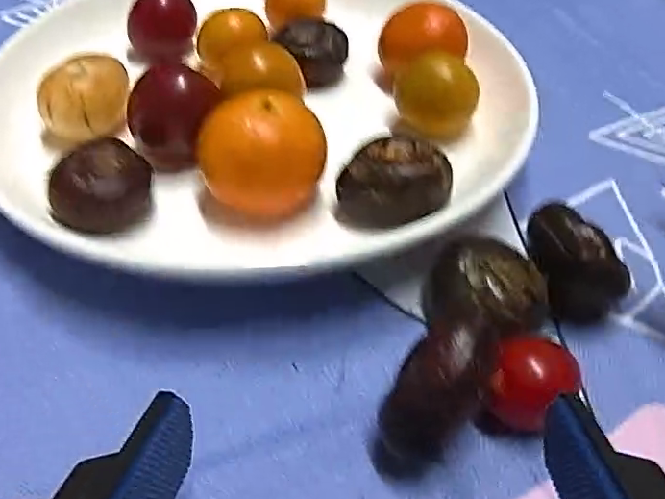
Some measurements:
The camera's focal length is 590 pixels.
Printed on a clear overhead transparency and flipped over, which side of the small red tomato at 530,382 would the big orange at 261,151 show up on, right or left?
[A] right [B] left
Answer: [A] right
Is the big orange at 261,151 the wrong answer to 'which is more to the left in this image, the big orange at 261,151 or the small red tomato at 530,382?'
[A] no [B] yes
Answer: [A] no
